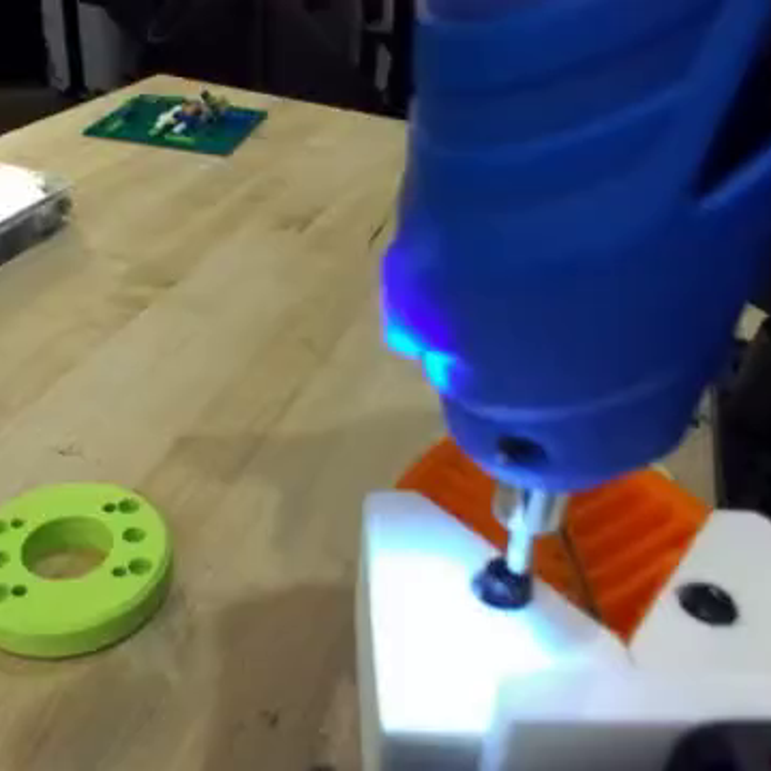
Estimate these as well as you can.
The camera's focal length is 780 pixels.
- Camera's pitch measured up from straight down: 56°
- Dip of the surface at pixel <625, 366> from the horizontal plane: 85°
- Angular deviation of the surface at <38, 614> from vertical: 86°
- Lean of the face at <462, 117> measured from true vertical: 0°
